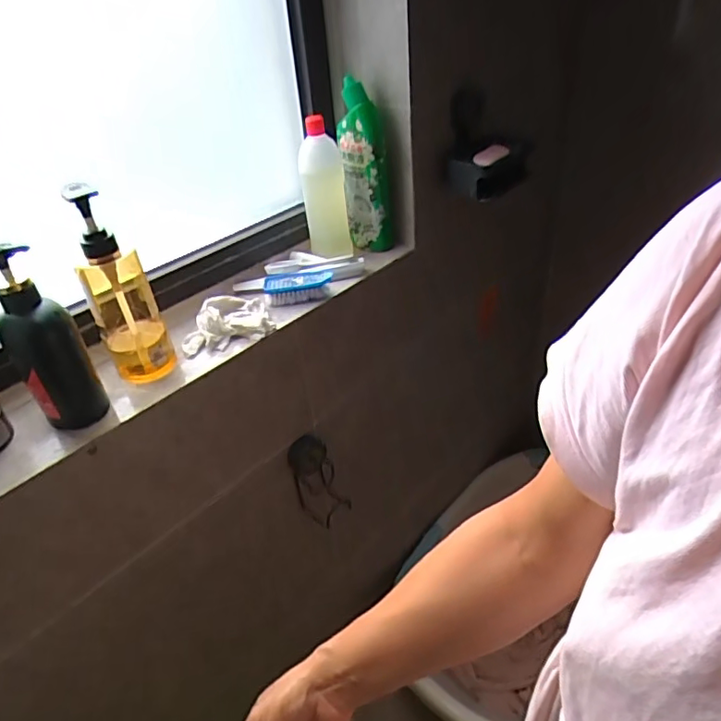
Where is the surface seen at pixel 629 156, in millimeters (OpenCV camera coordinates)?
(577, -438, 1203)

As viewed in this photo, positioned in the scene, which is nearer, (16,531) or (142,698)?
(16,531)

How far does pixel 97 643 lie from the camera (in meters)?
0.69

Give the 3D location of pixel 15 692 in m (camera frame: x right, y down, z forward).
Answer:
(-0.388, 0.373, 0.629)

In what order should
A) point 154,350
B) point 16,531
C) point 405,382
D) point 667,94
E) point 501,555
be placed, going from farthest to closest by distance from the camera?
point 667,94
point 405,382
point 154,350
point 16,531
point 501,555

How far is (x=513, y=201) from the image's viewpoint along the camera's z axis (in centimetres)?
106.7

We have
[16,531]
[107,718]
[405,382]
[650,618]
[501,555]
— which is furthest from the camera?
[405,382]

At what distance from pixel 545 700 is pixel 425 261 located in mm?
644

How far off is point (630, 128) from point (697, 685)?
1217mm

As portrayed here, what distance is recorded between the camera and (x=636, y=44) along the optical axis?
109.9cm

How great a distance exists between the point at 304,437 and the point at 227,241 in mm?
311

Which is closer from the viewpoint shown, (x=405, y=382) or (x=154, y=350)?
(x=154, y=350)

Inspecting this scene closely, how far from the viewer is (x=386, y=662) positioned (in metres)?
0.43

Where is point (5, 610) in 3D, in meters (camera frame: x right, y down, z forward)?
(-0.367, 0.258, 0.578)

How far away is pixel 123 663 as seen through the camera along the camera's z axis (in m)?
0.76

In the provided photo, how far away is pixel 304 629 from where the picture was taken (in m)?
1.12

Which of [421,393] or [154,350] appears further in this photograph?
[421,393]

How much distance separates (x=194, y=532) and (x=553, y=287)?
0.96 metres

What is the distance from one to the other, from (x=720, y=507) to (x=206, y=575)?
0.79 m

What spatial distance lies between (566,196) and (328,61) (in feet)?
1.90

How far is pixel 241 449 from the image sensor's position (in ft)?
2.38

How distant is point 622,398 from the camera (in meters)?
0.26

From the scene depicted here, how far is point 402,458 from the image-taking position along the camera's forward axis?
3.822ft
